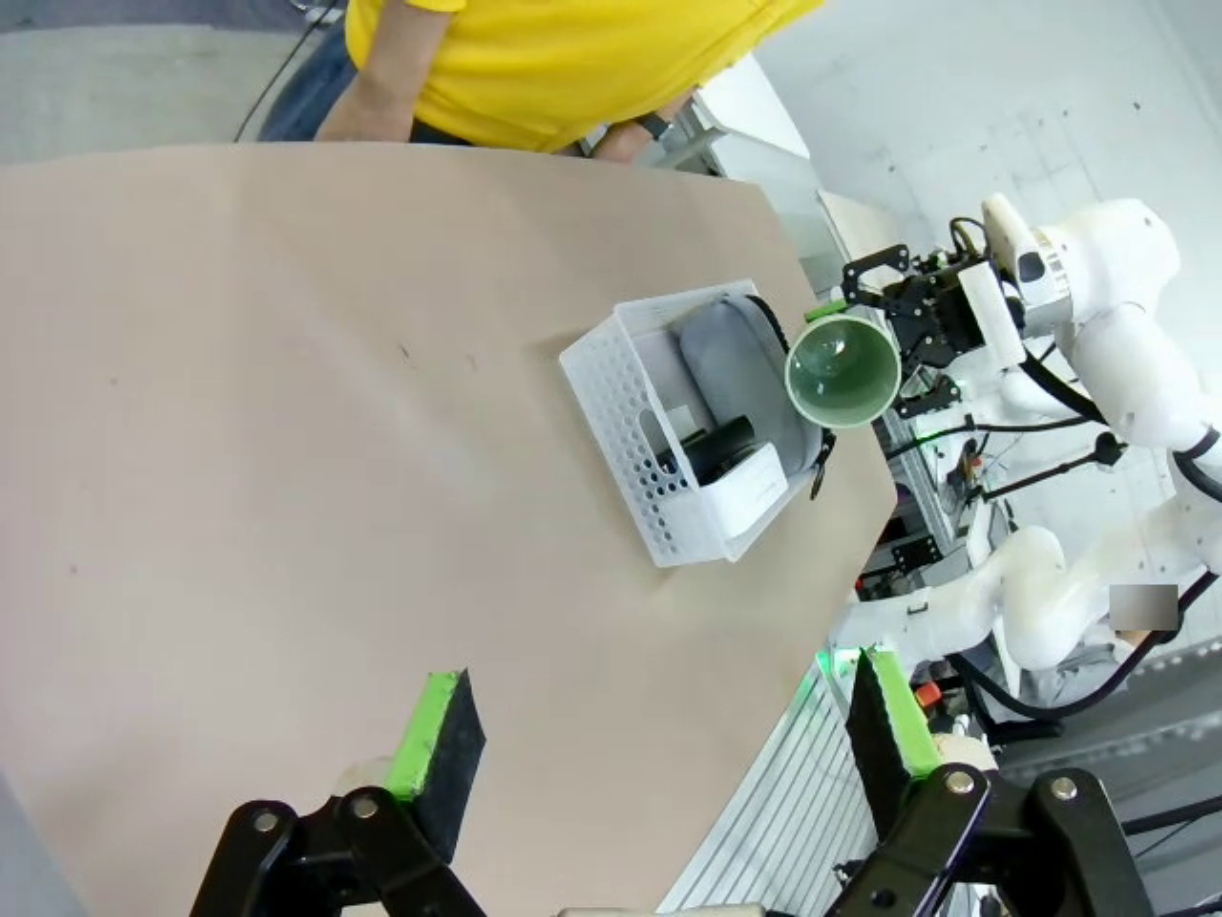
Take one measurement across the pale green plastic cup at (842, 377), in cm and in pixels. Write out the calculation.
True span ≈ 8.7 cm
Endpoints: (842, 316), (842, 426)
Span in the image = 426 - 316 = 110 px
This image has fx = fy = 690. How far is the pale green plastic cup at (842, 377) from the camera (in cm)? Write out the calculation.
Distance from the camera = focal length × true span / span in the image = 690 × 8.7 / 110 = 54.6 cm
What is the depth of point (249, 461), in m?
0.326
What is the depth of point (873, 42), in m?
2.575
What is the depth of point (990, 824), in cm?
8.6
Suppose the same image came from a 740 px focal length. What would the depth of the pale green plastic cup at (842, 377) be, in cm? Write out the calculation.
Distance from the camera = focal length × true span / span in the image = 740 × 8.7 / 110 = 58.5 cm
